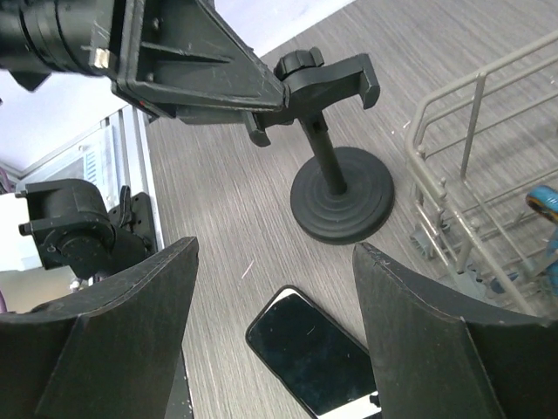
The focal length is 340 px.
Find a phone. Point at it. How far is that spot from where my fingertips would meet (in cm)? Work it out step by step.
Where the fingertips would meet: at (273, 250), depth ≈ 14.9 cm
Phone: at (318, 361), depth ≈ 30.7 cm
Ahead = object depth - fingertip depth = 30.7 - 14.9 = 15.8 cm
Right of the fingertips ≈ 3.7 cm
Down from the fingertips ≈ 12.0 cm
Distance = √(ahead² + right² + down²) = √(15.8² + 3.7² + 12.0²) = 20.2 cm
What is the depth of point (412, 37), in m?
0.434
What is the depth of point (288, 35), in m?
0.528
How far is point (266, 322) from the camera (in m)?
0.340
